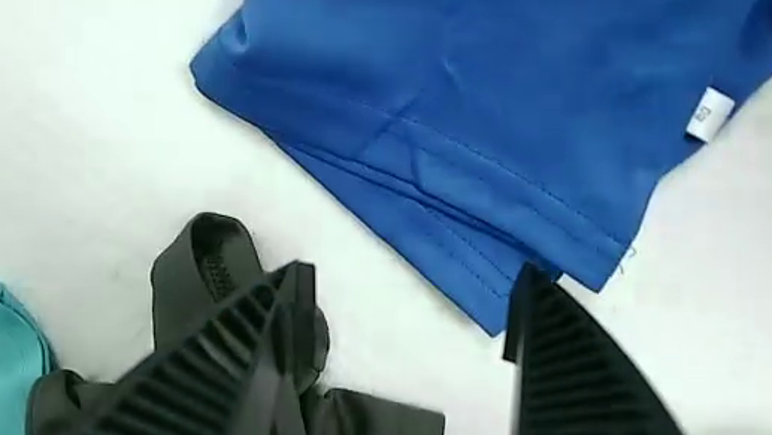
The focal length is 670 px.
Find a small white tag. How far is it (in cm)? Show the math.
Position in the image: (714, 111)
Endpoints: (697, 138), (722, 94)
Size in the image = √((722 - 697)² + (138 - 94)²) = 51 px
True size ≈ 1.5 cm
Distance from the camera = focal length × true size / size in the image = 670 × 1.5 / 51 = 19.7 cm
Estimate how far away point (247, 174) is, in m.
0.25
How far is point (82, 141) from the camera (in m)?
0.26
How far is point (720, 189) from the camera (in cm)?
22.1
